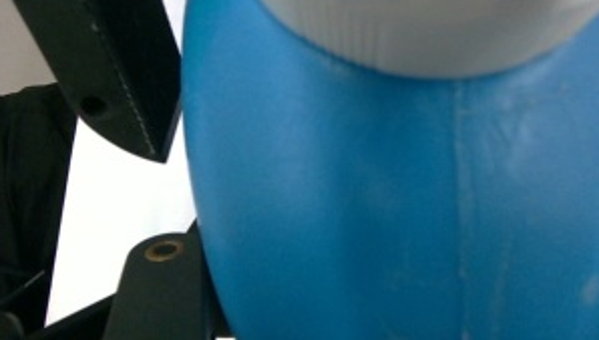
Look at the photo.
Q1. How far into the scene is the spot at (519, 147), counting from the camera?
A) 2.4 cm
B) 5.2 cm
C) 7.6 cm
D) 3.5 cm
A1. B) 5.2 cm

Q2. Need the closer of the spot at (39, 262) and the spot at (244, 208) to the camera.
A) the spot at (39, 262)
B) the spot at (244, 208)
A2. B) the spot at (244, 208)

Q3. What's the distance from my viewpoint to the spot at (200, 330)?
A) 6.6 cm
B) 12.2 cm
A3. A) 6.6 cm

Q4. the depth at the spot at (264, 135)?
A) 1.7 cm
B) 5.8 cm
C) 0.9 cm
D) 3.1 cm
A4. B) 5.8 cm

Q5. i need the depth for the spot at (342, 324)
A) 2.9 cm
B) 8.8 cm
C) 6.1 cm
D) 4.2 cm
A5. C) 6.1 cm

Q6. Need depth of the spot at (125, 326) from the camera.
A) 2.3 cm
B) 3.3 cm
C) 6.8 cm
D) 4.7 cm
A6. C) 6.8 cm

